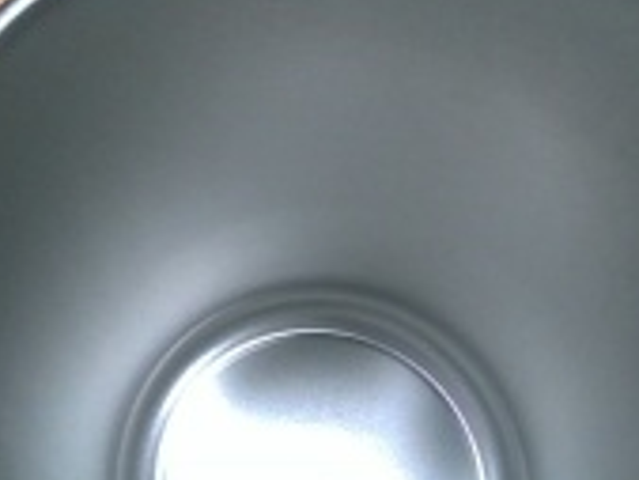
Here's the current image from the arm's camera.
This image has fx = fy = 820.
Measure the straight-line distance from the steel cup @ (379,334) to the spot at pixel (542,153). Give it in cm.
About 4.1 centimeters
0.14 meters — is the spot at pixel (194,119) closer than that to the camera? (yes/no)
Yes
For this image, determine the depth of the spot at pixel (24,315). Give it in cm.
About 8.5 centimeters
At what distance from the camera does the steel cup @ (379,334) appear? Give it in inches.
About 4.8 inches
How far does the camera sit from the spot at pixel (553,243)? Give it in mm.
About 98 millimeters
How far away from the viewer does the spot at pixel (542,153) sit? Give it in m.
About 0.095 meters
